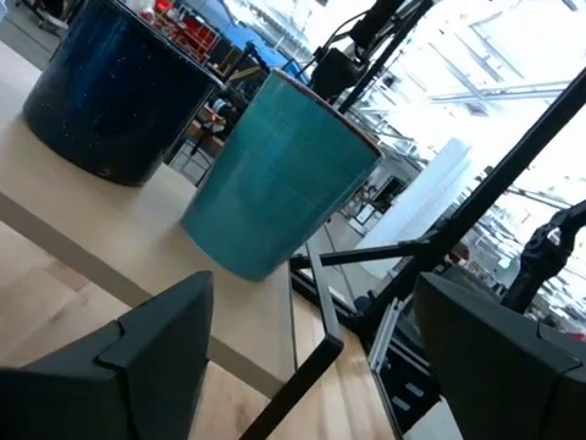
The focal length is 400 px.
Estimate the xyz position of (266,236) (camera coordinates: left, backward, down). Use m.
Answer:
(0.017, -0.254, 0.011)

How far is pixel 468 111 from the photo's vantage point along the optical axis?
15.524ft

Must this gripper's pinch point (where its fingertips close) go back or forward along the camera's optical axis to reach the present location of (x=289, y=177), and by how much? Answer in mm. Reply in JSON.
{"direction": "forward", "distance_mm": 129}

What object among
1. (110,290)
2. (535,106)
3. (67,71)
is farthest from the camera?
(535,106)

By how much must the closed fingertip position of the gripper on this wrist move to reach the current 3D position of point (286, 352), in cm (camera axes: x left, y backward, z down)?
(1.2, -11.3, 5.5)

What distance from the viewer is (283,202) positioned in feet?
0.80

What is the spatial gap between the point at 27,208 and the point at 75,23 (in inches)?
4.81

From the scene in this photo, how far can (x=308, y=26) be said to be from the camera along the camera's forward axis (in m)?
4.70

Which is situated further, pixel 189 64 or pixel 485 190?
pixel 485 190

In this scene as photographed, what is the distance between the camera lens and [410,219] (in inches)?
171.91

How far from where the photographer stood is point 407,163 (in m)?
4.88

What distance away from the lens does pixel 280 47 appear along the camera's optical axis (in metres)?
4.78

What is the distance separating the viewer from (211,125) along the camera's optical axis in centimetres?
184.9

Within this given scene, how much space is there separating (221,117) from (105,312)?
5.468 feet

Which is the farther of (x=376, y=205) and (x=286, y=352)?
(x=376, y=205)

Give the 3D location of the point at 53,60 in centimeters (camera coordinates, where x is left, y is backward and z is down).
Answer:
(14.2, -22.9, -9.4)

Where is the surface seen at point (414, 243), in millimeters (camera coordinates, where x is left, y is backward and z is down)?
(-244, -799, 48)

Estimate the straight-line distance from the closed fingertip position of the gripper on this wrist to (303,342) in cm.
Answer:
53.8

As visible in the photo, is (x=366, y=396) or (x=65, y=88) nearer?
(x=65, y=88)

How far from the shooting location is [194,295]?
0.09m

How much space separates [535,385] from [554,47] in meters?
4.17

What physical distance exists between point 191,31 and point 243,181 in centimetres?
524.3

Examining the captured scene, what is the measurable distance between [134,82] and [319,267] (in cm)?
16.6

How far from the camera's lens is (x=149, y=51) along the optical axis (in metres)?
0.21

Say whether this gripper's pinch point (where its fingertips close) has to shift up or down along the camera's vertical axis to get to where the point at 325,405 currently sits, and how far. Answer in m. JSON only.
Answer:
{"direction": "down", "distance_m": 0.221}

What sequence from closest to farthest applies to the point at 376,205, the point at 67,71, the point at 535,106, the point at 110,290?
the point at 110,290, the point at 67,71, the point at 535,106, the point at 376,205

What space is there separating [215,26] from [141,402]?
5.34 m
